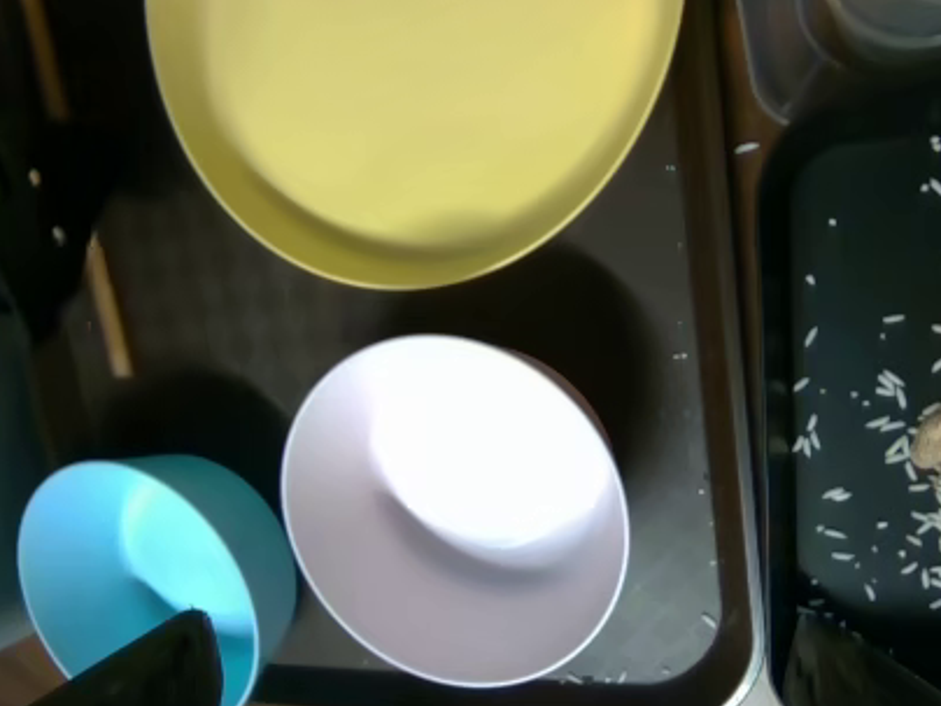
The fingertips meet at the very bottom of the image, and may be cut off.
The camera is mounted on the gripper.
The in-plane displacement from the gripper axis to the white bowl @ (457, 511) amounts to 15mm to the left and 88mm down.
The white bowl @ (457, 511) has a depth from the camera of 291mm.
